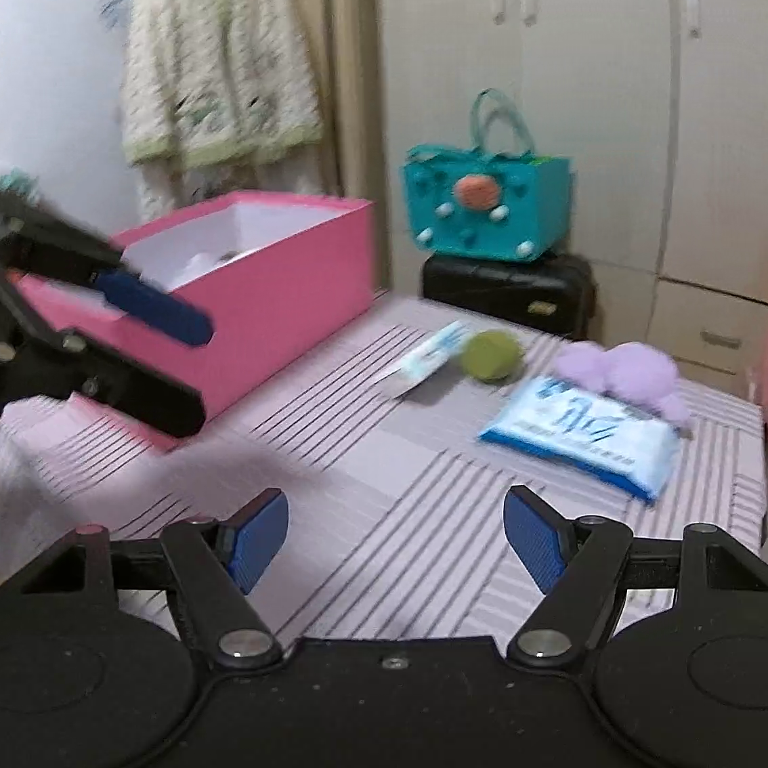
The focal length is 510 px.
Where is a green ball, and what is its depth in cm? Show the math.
Position in the image: (489, 355)
Edge pixels: (467, 343), (517, 368)
Size in the image = sqrt((517 - 467)^2 + (368 - 343)^2) = 56 px
Physical size: about 4.4 cm
Depth = focal length * physical size / size in the image = 510 * 4.4 / 56 = 40.1 cm
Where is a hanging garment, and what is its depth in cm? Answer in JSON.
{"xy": [219, 64], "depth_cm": 104.8}
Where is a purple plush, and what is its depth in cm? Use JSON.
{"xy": [625, 369], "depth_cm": 34.9}
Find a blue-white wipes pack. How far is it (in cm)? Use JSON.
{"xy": [584, 437], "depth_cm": 31.1}
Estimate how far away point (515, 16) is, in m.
0.852
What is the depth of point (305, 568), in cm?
25.2
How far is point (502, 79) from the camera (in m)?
0.948
